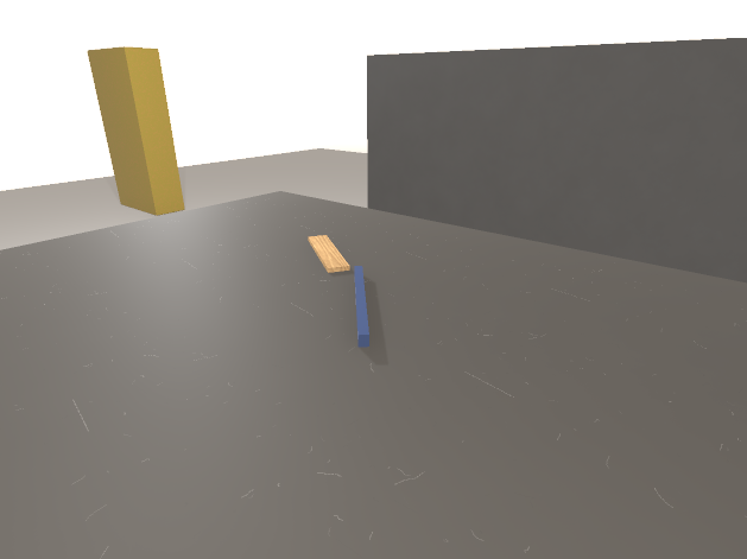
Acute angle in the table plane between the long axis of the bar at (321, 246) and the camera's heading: 18°
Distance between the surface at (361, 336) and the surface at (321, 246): 0.24 metres
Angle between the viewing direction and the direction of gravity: 67°
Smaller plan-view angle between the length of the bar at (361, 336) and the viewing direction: 3°
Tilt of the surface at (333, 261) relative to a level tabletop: 1°
